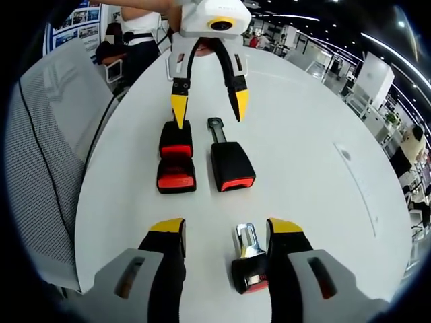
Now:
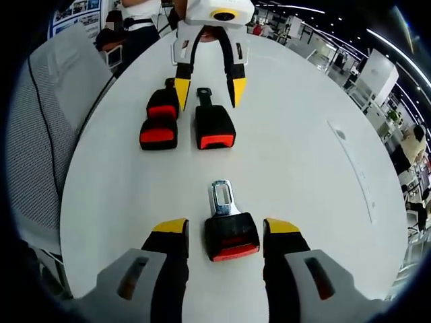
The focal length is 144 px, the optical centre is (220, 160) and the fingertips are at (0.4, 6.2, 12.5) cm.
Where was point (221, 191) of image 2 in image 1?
[244, 233]
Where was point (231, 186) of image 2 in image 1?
[253, 228]
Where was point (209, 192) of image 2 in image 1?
[233, 235]
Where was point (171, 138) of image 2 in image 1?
[191, 184]
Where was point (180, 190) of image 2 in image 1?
[205, 235]
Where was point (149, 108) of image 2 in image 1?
[162, 147]
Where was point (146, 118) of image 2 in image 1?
[159, 158]
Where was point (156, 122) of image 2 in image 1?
[173, 166]
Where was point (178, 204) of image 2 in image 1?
[204, 249]
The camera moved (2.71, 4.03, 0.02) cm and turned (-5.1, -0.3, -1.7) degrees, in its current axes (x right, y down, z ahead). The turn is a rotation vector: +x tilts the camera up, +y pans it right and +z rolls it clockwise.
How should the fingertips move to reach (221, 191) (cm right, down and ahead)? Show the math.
Same point in image 1: (244, 233)
Lens distortion: too large to triangulate
Depth ≈ 16.4 cm
Right of the camera = (x - centre x) · depth / focal length = (221 - 220) · 16.4 / 144 = 0.1 cm
Down from the camera = (y - centre y) · depth / focal length = (191 - 160) · 16.4 / 144 = 3.5 cm
From the fingertips = (right, down, depth) - fingertips = (0.1, 3.5, 16.4) - (0.4, 6.2, 12.5) = (-0.3, -2.7, 3.9) cm
Between the fingers? no
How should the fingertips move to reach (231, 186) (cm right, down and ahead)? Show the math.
Same point in image 1: (253, 228)
Lens distortion: too large to triangulate
Depth ≈ 17.4 cm
Right of the camera = (x - centre x) · depth / focal length = (231 - 220) · 17.4 / 144 = 1.3 cm
Down from the camera = (y - centre y) · depth / focal length = (186 - 160) · 17.4 / 144 = 3.1 cm
From the fingertips = (right, down, depth) - fingertips = (1.3, 3.1, 17.4) - (0.4, 6.2, 12.5) = (0.9, -3.1, 4.9) cm
Between the fingers? no
